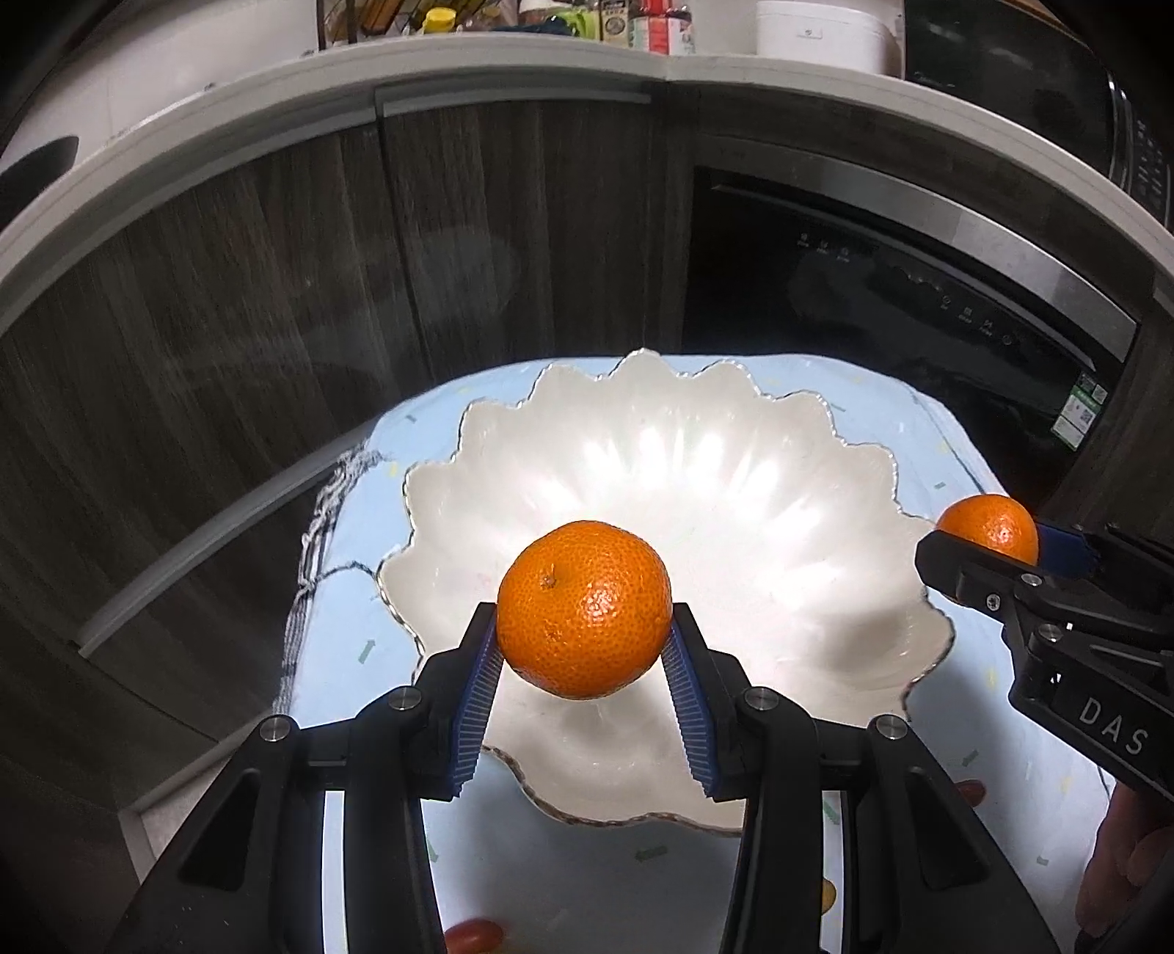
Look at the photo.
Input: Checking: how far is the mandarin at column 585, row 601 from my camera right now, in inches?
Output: 3.9 inches.
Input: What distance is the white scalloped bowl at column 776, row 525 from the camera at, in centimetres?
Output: 27.5 centimetres.
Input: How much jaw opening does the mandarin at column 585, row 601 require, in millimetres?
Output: 43 millimetres.
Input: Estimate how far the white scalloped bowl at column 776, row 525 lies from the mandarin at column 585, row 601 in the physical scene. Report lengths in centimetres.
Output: 21.7 centimetres.
